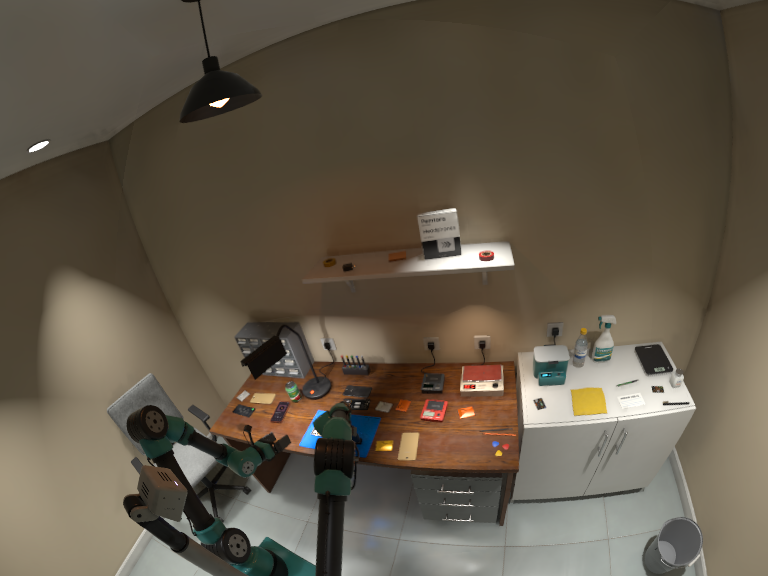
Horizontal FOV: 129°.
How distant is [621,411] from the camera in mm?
1173

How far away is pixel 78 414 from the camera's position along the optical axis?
4.552ft

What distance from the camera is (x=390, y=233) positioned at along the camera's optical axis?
1.54 m

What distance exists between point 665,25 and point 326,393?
2414 mm

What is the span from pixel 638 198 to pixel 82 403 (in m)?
3.15

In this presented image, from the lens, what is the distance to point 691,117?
0.90 meters

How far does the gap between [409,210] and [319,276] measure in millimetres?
488

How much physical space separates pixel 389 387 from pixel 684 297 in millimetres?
1656

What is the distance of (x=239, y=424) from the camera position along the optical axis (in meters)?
1.66

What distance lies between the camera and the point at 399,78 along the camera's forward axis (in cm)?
118.8

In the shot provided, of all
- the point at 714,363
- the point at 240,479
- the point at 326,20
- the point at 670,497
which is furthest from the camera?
the point at 240,479

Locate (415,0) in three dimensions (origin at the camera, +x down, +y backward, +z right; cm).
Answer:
(-112.3, -100.1, 12.3)

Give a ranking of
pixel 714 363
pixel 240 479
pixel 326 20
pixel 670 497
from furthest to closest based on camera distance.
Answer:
1. pixel 240 479
2. pixel 670 497
3. pixel 714 363
4. pixel 326 20

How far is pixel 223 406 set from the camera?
8.812 ft

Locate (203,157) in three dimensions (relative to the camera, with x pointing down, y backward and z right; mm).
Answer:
(-698, -1562, -965)

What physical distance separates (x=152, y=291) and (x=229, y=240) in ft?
2.97

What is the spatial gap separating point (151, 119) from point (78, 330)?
133.9cm

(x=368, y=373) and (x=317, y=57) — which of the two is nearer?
(x=317, y=57)

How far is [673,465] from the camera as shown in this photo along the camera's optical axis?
4.602 feet

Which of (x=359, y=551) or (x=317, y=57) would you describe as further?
(x=359, y=551)

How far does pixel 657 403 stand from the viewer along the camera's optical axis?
3.703 feet

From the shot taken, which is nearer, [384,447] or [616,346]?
[384,447]

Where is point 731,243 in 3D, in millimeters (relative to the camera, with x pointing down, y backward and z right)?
(-211, -1009, 1646)
